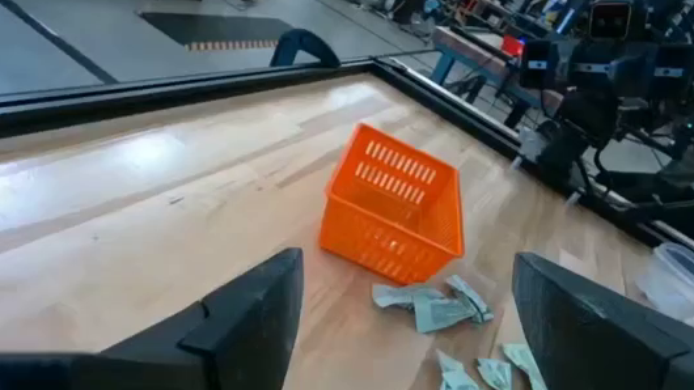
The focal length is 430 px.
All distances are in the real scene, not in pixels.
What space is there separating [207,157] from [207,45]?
261.4 cm

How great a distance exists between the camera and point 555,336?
0.084m

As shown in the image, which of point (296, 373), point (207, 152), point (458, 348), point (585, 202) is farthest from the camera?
point (585, 202)

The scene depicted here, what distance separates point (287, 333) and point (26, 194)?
262 mm

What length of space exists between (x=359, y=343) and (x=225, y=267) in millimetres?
102

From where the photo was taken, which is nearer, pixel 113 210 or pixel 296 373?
pixel 296 373

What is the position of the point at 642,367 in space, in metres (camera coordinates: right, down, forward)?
(0.044, 0.026, 0.060)

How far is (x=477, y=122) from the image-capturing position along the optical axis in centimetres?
77.6

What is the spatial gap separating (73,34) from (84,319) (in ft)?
8.062

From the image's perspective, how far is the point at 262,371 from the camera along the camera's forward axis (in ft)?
0.262

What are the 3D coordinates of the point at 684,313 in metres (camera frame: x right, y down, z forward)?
(0.407, 0.143, 0.478)

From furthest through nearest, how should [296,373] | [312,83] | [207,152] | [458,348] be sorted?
[312,83], [207,152], [458,348], [296,373]

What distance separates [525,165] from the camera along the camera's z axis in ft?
2.269

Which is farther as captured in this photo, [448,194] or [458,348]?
[448,194]

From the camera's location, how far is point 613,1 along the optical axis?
487mm

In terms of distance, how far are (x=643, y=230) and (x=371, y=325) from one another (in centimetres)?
58.6

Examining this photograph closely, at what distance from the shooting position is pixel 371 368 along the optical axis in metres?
0.265

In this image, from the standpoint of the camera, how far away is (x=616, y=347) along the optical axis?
2.59 inches

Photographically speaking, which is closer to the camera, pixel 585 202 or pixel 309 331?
pixel 309 331

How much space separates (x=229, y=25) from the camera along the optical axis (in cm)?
314.9

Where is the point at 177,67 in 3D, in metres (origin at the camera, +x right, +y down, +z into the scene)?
(-0.904, -0.684, 2.339)

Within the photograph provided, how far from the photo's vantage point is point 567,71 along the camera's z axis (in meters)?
0.495

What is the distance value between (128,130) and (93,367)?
0.369m
